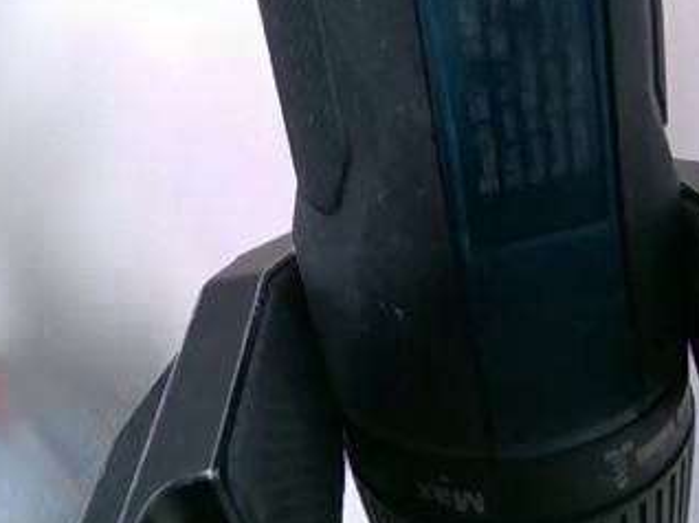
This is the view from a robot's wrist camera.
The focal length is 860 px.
Prompt: If I'm looking through this camera, how far away is pixel (684, 335)?
A. 119 millimetres
B. 79 millimetres
Response: B

Prompt: If I'm looking through this camera, how far away is pixel (317, 517)?
A. 80 millimetres
B. 16 millimetres
C. 28 millimetres
D. 47 millimetres
Response: A

Prompt: If I'm looking through this camera, how far away is pixel (317, 251)?
A. 76 millimetres
B. 167 millimetres
C. 113 millimetres
Response: A

